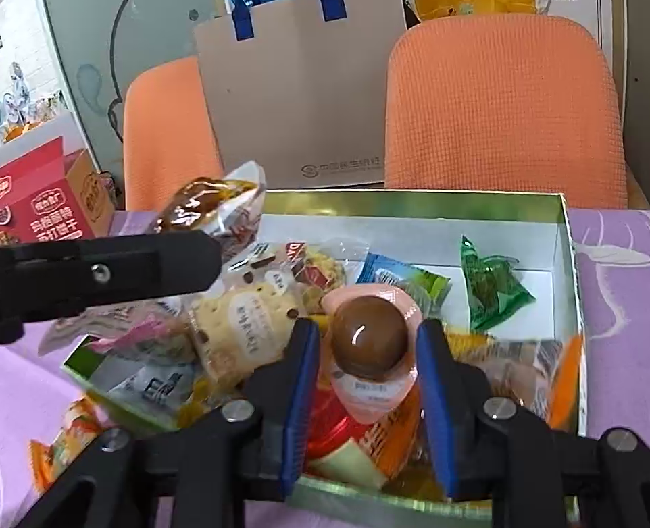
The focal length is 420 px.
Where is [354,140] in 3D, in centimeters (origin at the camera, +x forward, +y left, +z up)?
(73.6, -5.2, 22.5)

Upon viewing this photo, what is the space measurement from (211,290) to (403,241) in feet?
0.50

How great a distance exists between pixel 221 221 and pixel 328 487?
0.10 metres

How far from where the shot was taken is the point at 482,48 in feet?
1.65

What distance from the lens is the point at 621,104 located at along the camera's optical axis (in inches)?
27.85

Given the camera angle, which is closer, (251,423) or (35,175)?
(251,423)

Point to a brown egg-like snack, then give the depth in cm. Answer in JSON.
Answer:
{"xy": [369, 335], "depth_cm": 11.7}

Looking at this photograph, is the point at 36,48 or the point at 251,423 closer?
the point at 251,423

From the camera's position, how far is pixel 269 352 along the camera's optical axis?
0.648 feet

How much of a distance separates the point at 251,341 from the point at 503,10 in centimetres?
84.1

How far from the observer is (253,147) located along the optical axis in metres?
0.80

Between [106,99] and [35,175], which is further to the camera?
[106,99]

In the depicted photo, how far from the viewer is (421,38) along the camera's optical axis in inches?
20.83

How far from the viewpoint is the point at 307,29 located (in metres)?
0.64

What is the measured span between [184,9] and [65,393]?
1.07 meters

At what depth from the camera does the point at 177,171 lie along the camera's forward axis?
3.093 feet

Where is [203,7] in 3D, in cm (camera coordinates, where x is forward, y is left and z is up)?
(94.5, 35.0, 68.6)

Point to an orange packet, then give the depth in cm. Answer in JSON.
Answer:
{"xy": [60, 443], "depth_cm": 22.0}

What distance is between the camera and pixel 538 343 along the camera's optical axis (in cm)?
14.9
